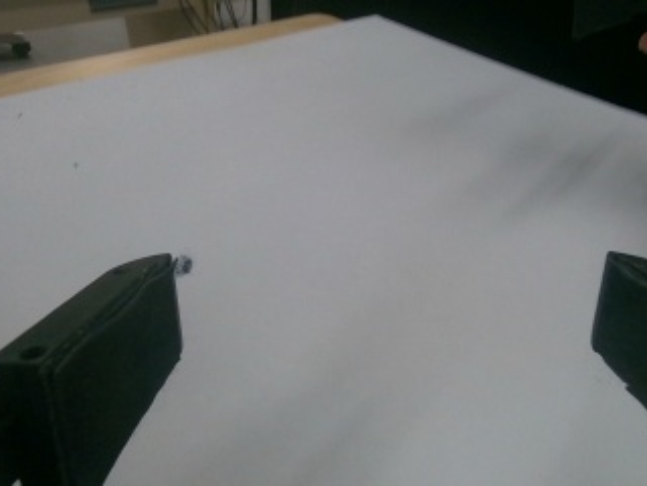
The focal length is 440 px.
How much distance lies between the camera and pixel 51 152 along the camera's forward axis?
0.972 ft

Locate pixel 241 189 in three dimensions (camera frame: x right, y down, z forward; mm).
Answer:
(-52, -34, 282)

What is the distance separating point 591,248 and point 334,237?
0.531 ft

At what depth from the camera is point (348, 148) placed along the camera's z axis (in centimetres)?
33.2

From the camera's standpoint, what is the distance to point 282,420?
0.173m

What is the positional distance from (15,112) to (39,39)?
2.065 metres

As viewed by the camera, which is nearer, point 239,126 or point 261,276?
point 261,276

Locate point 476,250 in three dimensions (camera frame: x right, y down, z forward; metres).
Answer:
(0.091, 0.004, 0.257)

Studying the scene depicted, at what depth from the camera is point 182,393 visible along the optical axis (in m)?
0.178

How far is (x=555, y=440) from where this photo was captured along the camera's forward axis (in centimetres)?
17.4

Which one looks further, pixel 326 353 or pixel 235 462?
pixel 326 353

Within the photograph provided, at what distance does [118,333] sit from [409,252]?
0.199 m

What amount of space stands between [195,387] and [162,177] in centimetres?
15.5

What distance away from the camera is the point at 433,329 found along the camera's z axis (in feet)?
0.693

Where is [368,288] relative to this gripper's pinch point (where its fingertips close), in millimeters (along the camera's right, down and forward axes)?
(9, 17, 115)

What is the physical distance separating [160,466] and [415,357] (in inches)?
4.40

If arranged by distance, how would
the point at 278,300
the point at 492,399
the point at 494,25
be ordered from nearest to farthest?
the point at 492,399 → the point at 278,300 → the point at 494,25

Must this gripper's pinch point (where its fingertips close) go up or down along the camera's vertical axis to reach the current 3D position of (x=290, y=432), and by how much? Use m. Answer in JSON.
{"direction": "down", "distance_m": 0.067}

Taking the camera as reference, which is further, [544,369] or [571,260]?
[571,260]

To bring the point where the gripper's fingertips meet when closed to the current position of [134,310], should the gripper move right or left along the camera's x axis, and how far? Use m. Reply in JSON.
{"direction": "left", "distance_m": 0.046}

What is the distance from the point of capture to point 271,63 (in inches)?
17.42

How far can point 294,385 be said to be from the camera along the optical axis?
18.4 cm

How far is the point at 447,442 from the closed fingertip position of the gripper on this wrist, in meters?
0.099

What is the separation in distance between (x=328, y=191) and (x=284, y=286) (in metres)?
0.088

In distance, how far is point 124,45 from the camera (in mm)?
1968

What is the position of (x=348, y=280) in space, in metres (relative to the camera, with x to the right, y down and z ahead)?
(0.013, 0.020, 0.231)

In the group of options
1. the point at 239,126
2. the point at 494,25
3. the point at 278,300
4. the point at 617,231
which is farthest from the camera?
the point at 494,25
